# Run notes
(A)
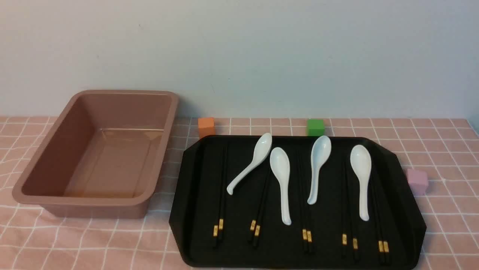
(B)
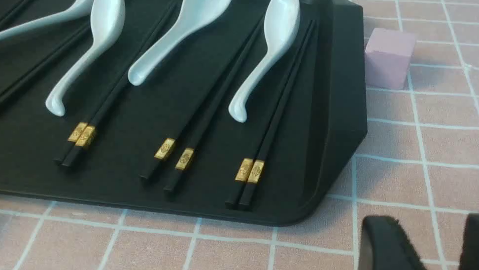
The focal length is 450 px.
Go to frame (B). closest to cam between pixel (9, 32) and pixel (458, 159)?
pixel (458, 159)
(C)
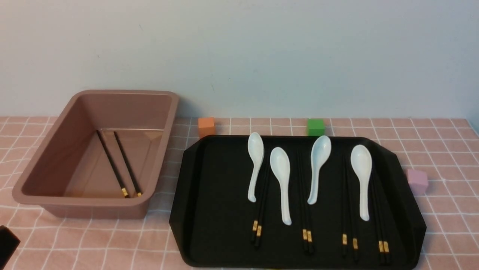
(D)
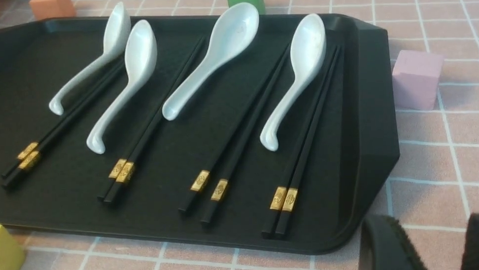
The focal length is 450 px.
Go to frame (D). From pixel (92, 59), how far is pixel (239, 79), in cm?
16.4
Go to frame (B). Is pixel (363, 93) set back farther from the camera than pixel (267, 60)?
nope
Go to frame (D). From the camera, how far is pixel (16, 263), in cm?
27.9
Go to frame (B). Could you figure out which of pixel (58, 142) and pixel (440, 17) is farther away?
pixel (440, 17)
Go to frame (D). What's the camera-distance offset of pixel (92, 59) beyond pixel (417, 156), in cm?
15.1
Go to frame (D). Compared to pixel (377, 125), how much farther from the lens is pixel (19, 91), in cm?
13.8
